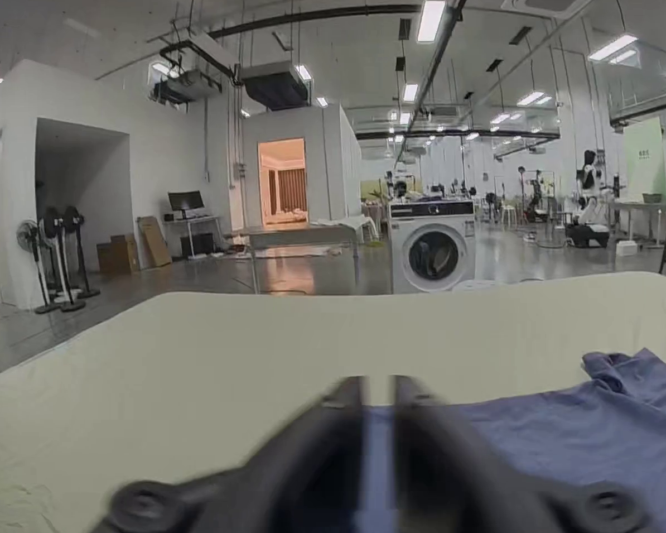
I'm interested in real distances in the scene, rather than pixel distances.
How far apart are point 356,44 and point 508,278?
25.139 feet

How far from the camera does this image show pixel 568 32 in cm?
454.9

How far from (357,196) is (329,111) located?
7.519 ft

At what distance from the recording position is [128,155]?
15.031 feet

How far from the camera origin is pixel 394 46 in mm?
7132

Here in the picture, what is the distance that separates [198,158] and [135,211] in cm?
217.3

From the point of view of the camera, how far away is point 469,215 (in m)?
1.998

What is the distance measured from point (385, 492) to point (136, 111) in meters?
6.349

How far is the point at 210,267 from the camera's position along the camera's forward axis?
5.055 meters

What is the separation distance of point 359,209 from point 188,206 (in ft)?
13.430

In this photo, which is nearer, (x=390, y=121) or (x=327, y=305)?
(x=327, y=305)

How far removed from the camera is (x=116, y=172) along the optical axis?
465.0 cm

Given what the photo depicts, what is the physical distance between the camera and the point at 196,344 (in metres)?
0.740

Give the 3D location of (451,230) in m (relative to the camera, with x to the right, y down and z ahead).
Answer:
(0.803, -0.239, 2.032)

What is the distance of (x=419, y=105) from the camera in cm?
722.4

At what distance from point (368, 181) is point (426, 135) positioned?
1.985 metres

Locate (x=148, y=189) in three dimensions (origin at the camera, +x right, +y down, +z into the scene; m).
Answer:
(-3.451, -1.336, 5.156)

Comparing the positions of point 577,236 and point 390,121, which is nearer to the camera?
point 577,236

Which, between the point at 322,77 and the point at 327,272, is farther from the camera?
the point at 322,77

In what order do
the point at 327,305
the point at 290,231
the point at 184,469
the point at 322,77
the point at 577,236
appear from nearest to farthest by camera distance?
the point at 184,469
the point at 327,305
the point at 290,231
the point at 577,236
the point at 322,77

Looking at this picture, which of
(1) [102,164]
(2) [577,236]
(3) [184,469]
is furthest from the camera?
(1) [102,164]

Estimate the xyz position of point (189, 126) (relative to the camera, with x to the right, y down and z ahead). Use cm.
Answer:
(-327.1, -299.9, 614.3)

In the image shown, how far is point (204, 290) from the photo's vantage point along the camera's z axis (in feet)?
11.573
